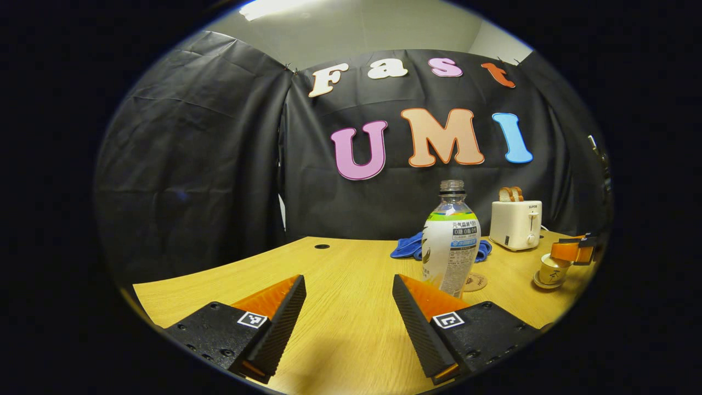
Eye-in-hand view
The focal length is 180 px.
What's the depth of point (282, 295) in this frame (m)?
0.101

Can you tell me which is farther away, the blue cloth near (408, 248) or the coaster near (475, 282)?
blue cloth

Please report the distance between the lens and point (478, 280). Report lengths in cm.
26.4

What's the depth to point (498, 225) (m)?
0.476

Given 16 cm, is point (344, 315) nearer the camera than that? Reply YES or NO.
NO

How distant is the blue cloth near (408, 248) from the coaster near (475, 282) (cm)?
25.5

